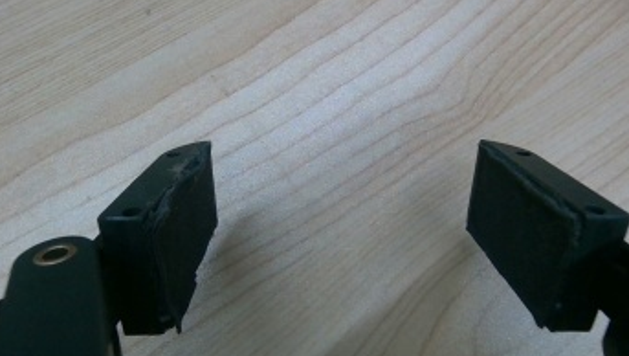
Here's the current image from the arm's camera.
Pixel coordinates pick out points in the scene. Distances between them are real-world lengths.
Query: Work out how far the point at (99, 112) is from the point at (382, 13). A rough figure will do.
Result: 10 centimeters
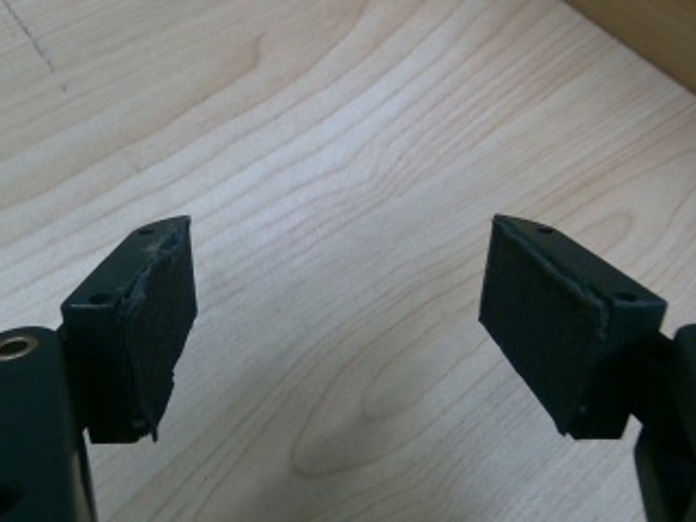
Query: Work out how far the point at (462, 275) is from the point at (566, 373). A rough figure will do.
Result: 7 centimeters
